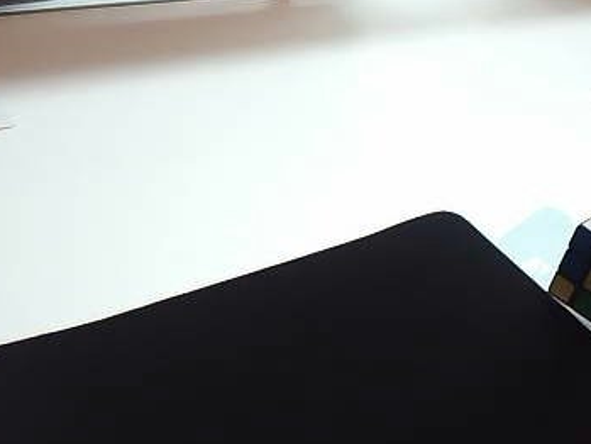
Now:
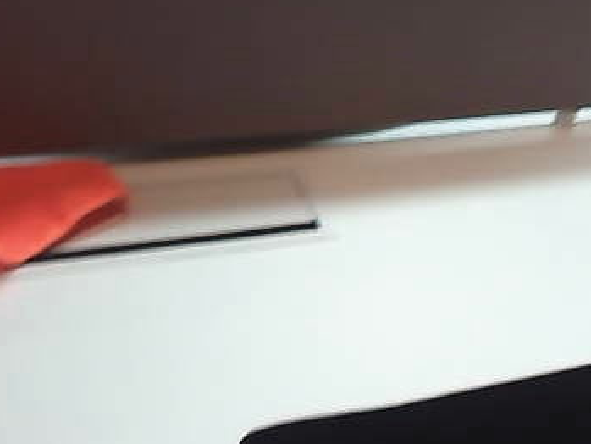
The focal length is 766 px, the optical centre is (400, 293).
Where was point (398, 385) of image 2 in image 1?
[101, 297]
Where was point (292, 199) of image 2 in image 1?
out of view
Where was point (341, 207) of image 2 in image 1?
[13, 90]
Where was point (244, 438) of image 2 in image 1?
out of view
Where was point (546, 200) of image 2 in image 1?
[263, 77]
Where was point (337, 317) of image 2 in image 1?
[17, 224]
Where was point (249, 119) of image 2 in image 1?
out of view
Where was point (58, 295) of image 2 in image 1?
out of view
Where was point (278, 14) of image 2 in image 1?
out of view
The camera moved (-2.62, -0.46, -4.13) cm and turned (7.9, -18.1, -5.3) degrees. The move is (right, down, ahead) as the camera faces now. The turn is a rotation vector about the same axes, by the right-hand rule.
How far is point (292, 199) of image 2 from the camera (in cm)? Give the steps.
In image 1: out of view, so can't triangulate
Depth by eye ≈ 66.8 cm
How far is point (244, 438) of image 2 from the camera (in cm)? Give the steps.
In image 1: out of view, so can't triangulate
Depth by eye ≈ 44.8 cm
